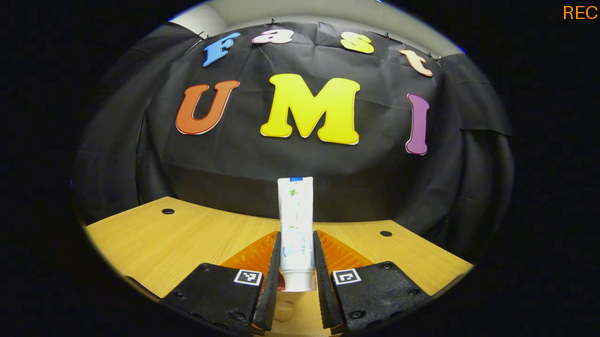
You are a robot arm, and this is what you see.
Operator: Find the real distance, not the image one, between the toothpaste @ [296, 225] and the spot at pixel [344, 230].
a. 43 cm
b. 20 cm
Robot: a.
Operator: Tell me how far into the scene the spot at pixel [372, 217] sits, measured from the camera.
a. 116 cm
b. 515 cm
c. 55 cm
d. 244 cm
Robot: c.
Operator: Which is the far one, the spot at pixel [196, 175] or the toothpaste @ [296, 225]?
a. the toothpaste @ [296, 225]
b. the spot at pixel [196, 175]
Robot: b.
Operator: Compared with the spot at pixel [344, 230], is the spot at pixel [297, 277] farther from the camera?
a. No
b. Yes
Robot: a.
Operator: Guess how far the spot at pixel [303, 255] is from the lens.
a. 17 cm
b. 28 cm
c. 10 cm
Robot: c.
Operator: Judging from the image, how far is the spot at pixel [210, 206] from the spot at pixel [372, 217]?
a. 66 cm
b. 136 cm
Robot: a.
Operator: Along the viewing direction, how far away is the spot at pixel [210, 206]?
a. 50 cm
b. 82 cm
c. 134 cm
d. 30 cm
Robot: a.
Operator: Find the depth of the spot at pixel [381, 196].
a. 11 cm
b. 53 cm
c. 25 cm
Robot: b.
